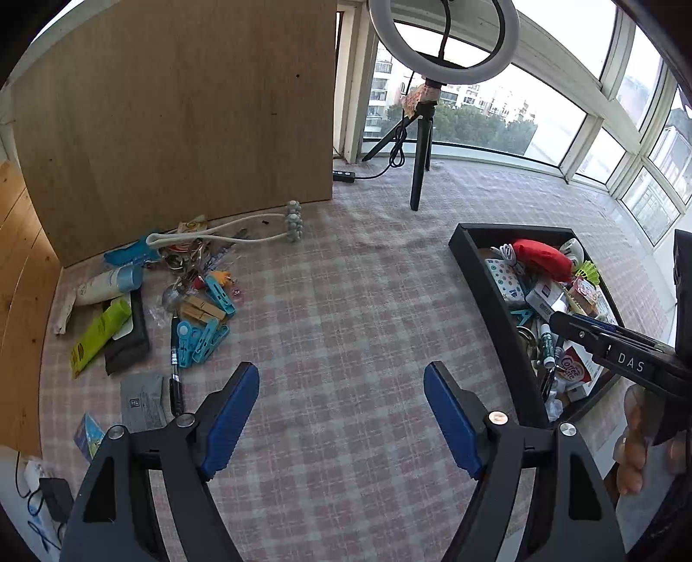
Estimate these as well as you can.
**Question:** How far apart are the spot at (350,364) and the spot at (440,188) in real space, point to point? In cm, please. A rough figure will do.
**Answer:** 39 cm

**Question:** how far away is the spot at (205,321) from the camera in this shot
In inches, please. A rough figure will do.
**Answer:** 11 in

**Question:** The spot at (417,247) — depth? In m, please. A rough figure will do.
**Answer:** 0.38 m

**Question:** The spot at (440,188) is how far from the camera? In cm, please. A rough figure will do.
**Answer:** 48 cm

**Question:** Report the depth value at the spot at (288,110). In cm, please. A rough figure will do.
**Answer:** 29 cm

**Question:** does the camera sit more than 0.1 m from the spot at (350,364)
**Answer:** yes

